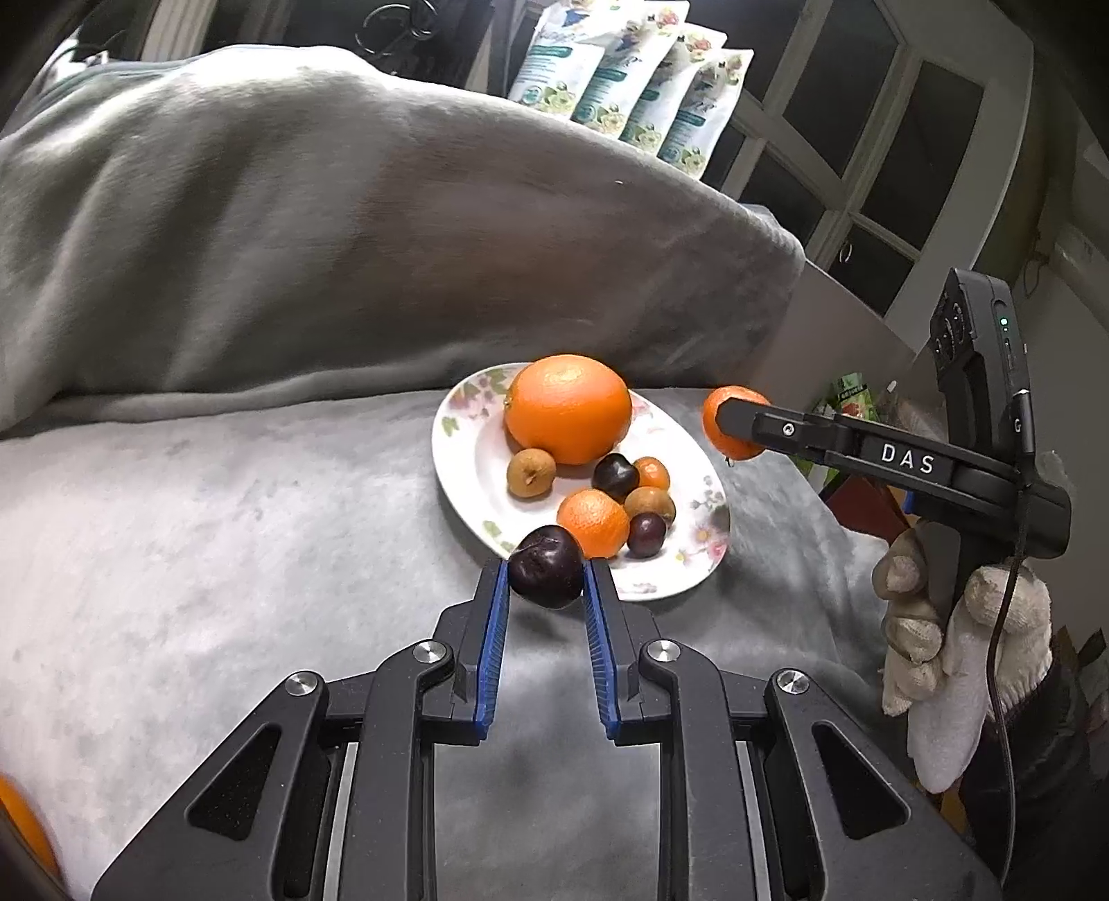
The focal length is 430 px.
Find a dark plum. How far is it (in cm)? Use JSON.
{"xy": [545, 565], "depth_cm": 11.8}
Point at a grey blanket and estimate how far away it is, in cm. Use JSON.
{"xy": [207, 526], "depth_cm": 15.3}
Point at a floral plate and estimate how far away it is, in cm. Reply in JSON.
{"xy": [457, 457], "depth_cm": 21.1}
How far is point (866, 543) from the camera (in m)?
0.310
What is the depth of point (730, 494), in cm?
30.6
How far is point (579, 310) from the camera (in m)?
0.297
